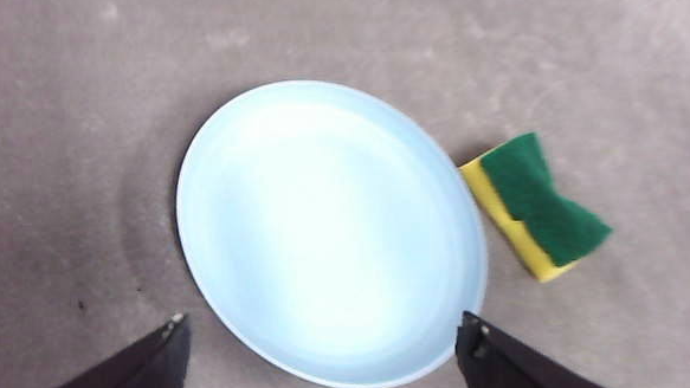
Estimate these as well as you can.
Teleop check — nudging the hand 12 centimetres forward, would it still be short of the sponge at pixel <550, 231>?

yes

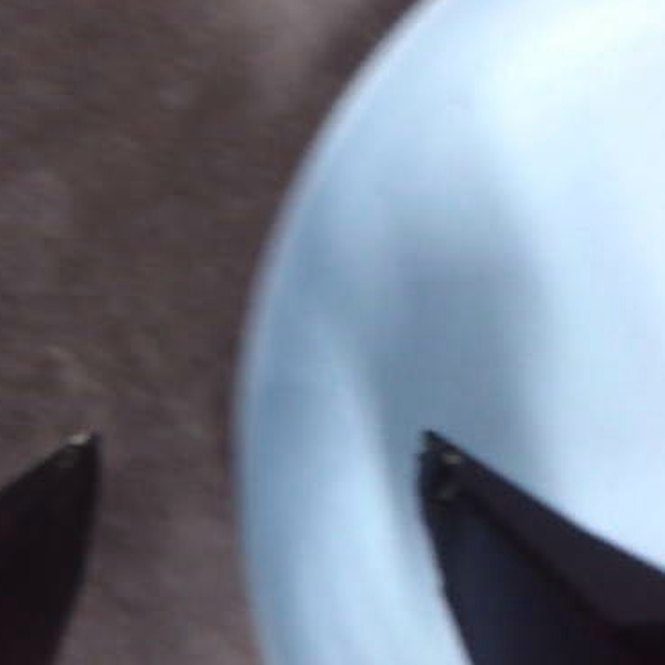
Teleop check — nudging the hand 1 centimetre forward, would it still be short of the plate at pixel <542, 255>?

yes

